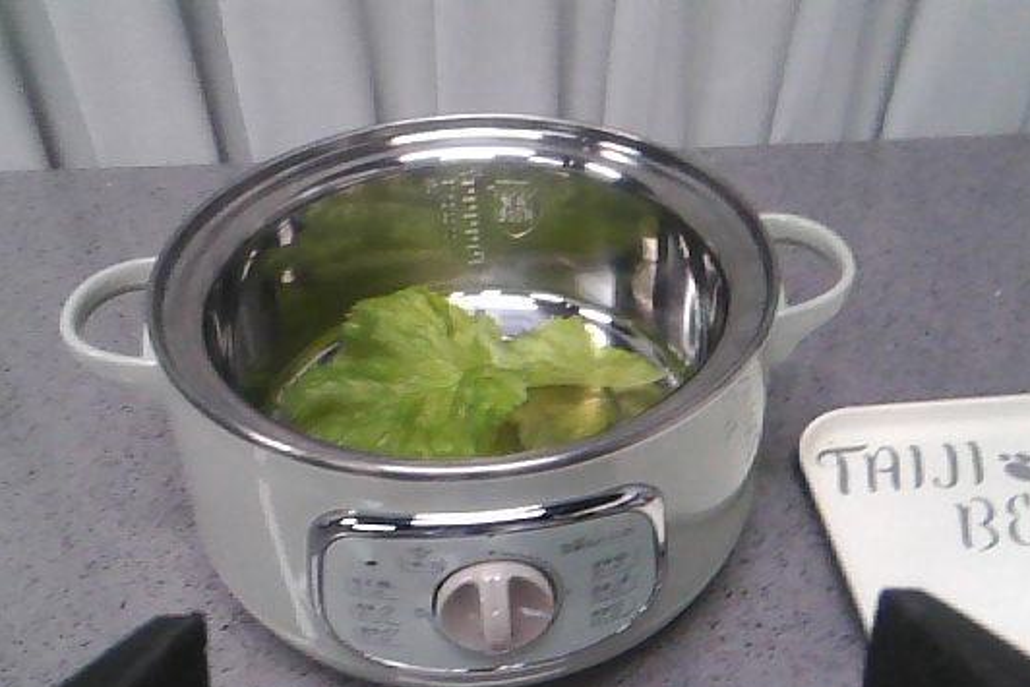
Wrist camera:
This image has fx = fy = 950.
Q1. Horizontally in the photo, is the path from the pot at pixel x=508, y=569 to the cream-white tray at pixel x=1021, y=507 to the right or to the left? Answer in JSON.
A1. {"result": "right"}

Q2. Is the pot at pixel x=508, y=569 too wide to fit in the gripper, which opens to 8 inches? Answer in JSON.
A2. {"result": true}

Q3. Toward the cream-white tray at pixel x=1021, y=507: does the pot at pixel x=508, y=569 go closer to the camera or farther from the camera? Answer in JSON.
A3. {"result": "farther"}

